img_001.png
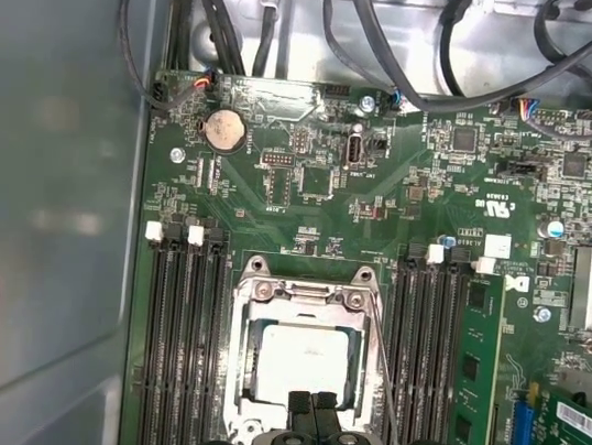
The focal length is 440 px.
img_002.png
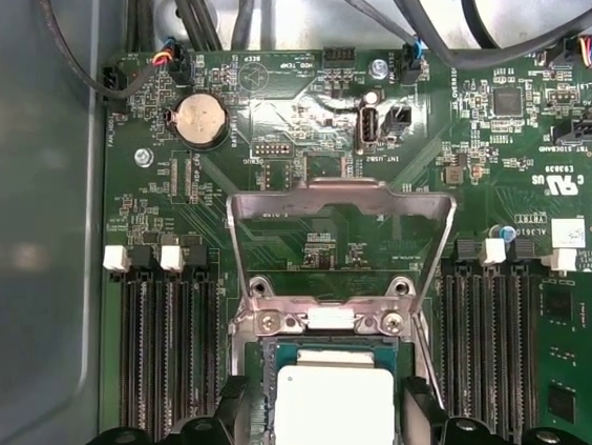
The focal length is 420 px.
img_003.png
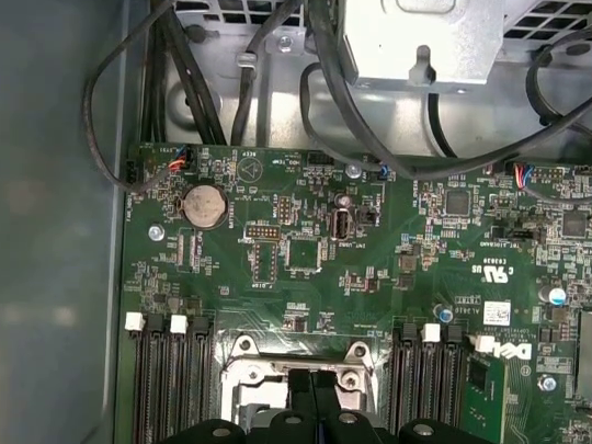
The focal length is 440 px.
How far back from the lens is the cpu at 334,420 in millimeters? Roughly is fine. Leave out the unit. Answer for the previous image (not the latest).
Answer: 148
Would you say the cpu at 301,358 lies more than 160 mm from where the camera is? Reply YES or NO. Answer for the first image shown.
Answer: YES
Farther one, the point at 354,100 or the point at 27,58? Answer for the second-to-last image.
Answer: point at 354,100
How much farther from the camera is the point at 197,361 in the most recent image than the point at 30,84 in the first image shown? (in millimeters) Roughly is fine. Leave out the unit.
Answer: 79
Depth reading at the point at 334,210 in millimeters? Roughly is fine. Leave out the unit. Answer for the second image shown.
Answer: 164
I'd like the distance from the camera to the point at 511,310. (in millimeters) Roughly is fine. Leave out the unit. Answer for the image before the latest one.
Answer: 155
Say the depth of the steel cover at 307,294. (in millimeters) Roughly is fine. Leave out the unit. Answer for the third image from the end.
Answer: 217
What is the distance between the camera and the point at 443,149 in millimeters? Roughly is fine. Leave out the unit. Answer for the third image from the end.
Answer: 227
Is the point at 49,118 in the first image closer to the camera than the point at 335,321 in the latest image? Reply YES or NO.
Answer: YES
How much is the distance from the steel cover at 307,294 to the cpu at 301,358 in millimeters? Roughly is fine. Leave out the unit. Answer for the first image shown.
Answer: 31
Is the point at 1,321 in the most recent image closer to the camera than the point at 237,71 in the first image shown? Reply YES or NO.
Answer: YES
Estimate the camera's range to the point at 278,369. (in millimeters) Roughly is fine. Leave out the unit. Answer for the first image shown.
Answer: 213
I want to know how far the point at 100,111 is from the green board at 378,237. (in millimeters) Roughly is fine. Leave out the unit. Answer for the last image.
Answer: 139
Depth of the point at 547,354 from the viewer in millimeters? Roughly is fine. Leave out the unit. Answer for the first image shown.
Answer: 222
